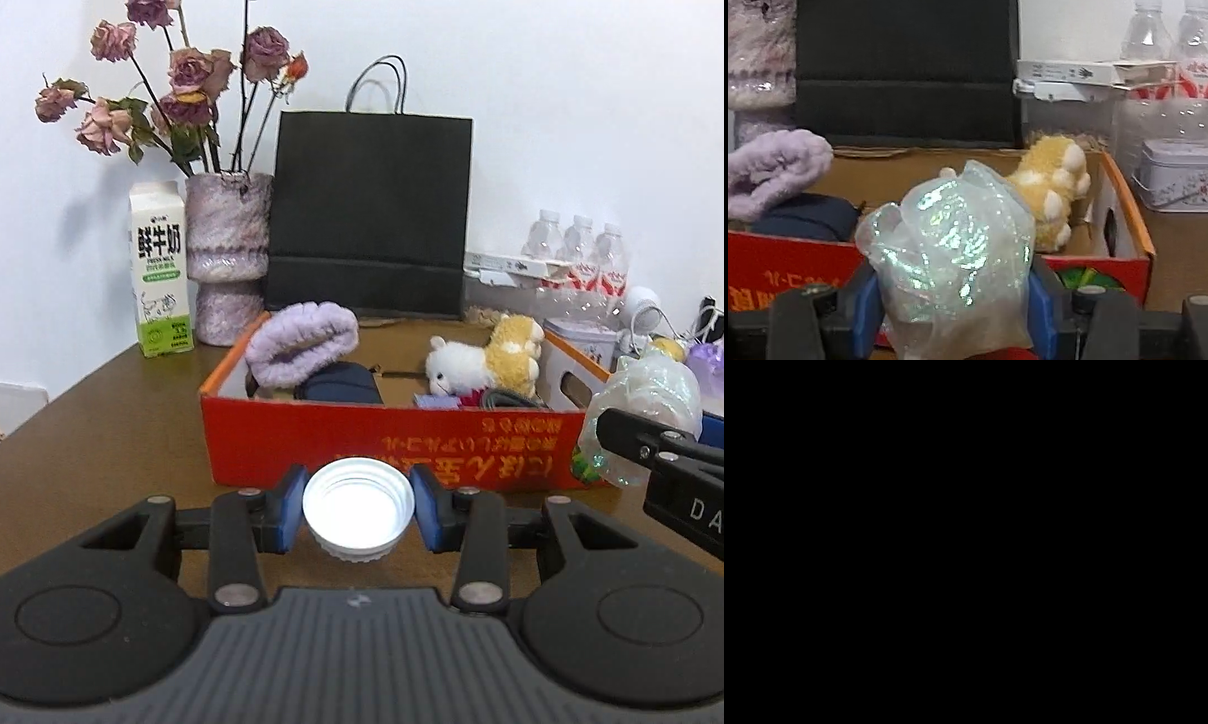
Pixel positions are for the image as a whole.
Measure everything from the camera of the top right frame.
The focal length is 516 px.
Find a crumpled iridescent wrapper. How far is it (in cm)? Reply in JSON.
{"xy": [953, 262], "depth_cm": 12.6}
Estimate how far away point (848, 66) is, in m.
0.57
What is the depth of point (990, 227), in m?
0.13
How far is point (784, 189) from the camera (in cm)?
37.5
